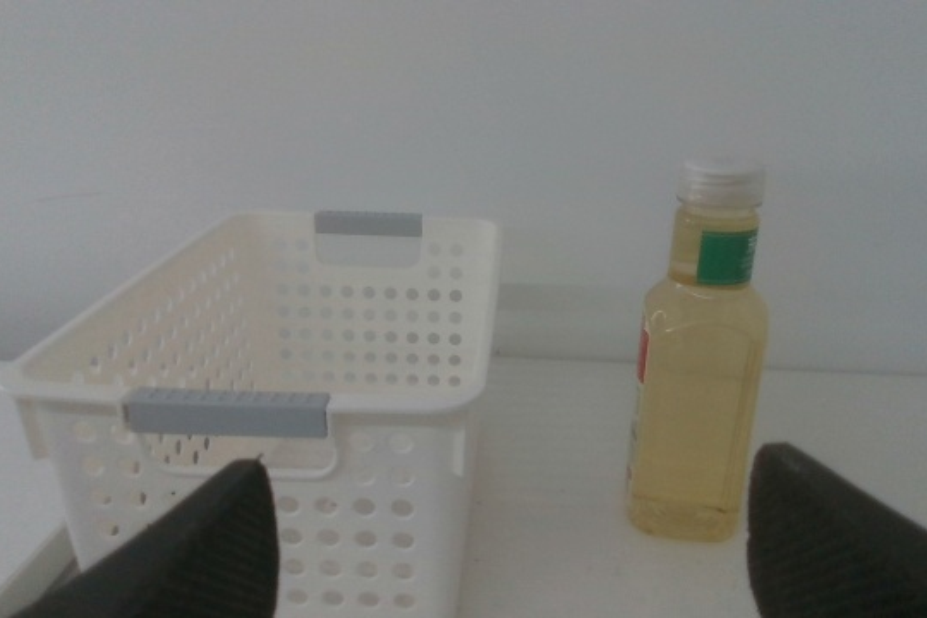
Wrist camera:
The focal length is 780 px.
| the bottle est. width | 5.9 cm |
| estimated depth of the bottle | 37.8 cm |
